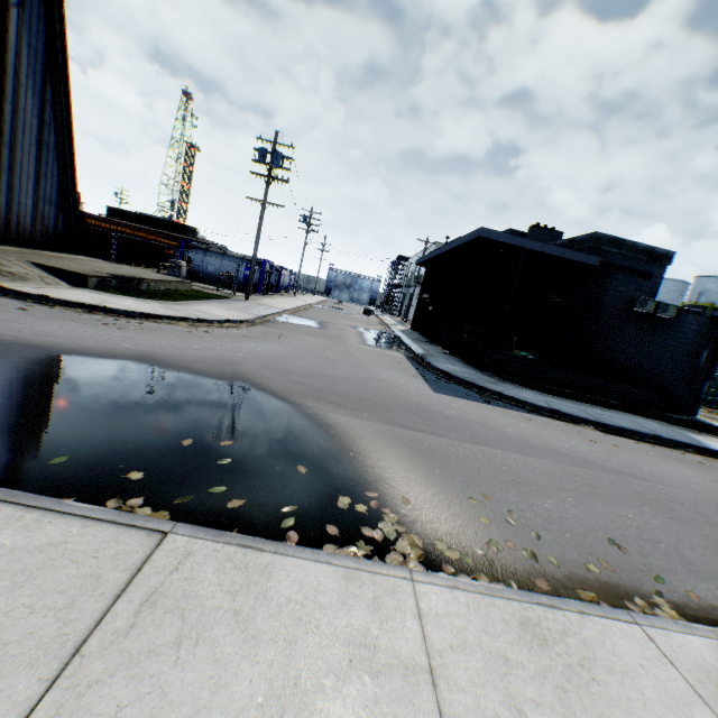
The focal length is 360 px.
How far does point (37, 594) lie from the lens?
2014 mm

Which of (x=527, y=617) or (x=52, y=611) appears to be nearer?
(x=52, y=611)

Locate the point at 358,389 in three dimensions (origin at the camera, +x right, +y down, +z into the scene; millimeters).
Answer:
(-14, 747, 8688)

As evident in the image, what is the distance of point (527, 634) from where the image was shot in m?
2.53

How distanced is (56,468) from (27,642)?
80.3 inches

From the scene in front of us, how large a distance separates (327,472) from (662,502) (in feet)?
19.5

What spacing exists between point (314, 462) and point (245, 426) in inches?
49.8

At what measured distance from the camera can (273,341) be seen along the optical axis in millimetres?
12227

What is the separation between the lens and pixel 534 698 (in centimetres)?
210

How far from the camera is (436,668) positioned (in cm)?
214

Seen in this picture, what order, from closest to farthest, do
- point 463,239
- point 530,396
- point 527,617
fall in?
point 527,617 → point 530,396 → point 463,239

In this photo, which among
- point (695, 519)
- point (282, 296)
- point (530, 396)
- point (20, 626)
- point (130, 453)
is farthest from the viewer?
point (282, 296)

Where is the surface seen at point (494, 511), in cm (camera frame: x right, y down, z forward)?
(170, 191, 452)

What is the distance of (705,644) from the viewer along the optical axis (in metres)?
2.84

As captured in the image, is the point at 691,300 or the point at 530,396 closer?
the point at 530,396

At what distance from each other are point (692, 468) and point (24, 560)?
1233 centimetres

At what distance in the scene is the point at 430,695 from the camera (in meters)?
1.98

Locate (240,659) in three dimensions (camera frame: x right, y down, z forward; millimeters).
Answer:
(-637, 1614, 1931)

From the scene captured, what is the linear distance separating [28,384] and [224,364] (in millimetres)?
3566

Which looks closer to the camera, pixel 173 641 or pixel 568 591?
pixel 173 641

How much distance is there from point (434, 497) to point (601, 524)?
7.90ft

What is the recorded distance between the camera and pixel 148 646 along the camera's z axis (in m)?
1.88

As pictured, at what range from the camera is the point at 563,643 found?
2529 mm
